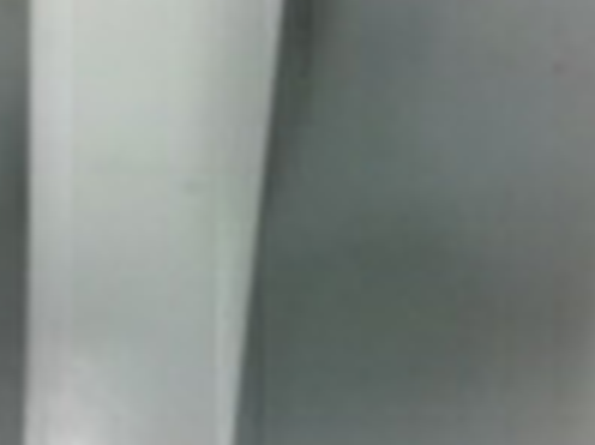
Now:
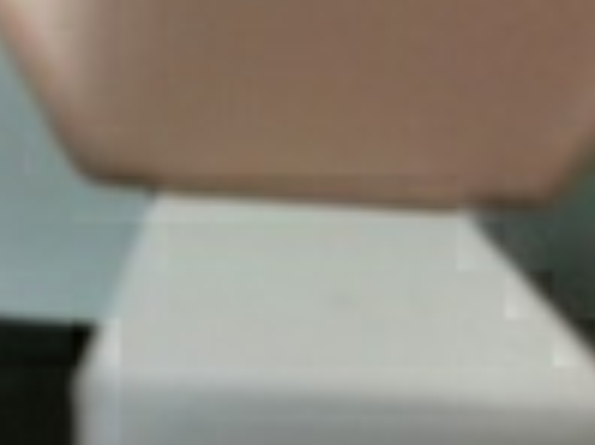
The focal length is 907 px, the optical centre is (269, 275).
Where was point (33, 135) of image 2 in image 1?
out of view
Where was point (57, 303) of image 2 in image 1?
out of view
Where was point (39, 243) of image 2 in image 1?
out of view
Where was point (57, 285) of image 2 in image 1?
out of view
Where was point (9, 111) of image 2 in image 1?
out of view
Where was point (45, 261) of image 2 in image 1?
out of view
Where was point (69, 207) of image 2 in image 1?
out of view
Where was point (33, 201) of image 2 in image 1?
out of view
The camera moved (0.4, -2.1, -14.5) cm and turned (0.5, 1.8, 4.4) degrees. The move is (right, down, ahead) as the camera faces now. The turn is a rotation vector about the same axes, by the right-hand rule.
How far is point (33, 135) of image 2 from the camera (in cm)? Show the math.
Same point in image 1: out of view, so can't triangulate
Estimated depth ≈ 24.3 cm
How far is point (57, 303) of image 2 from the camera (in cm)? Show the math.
Same point in image 1: out of view, so can't triangulate
Estimated depth ≈ 25.9 cm
